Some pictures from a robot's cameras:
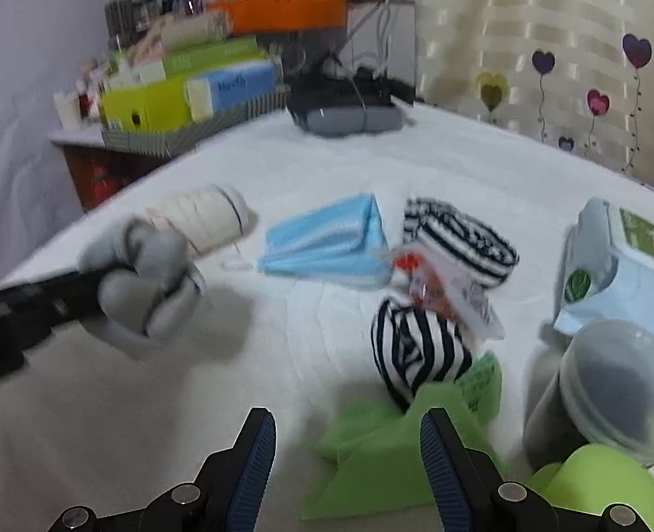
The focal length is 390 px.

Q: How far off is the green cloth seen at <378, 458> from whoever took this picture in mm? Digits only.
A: 136
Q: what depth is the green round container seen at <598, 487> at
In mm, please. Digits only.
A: 83
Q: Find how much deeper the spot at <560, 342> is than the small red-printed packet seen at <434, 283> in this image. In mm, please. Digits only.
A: 28
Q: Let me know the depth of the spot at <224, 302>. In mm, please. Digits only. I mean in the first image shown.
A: 242
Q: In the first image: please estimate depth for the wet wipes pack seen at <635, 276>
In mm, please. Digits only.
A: 154
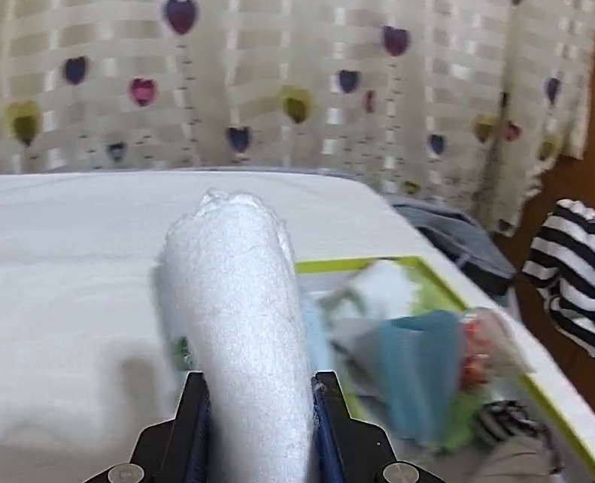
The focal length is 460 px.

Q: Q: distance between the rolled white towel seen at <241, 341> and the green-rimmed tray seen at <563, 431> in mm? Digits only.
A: 295
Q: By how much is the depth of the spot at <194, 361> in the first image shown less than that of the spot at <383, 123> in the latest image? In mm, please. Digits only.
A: 747
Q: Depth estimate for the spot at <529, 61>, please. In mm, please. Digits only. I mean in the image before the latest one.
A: 528
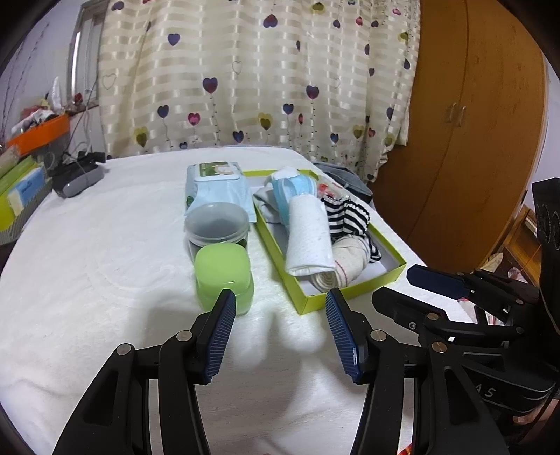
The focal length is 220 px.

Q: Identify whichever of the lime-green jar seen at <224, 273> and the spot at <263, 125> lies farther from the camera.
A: spot at <263, 125>
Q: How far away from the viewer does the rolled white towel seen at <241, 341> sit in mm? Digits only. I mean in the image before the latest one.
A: 103
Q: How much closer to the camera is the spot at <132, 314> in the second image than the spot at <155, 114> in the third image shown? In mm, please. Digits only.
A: 195
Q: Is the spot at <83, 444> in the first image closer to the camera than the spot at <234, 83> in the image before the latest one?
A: yep
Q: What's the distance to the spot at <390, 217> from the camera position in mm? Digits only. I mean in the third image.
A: 1067
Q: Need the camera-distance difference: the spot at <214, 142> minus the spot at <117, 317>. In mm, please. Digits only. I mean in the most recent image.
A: 590
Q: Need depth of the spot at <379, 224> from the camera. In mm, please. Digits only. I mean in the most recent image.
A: 364
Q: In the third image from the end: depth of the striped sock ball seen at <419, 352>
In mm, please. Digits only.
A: 170
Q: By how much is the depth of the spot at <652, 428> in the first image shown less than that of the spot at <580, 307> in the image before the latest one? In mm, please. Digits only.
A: 56
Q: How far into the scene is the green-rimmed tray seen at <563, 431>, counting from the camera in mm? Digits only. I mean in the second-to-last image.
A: 277
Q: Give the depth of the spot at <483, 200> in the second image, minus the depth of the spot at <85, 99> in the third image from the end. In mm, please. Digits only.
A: 296
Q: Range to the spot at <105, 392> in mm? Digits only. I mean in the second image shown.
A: 278
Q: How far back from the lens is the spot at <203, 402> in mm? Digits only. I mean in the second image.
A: 99
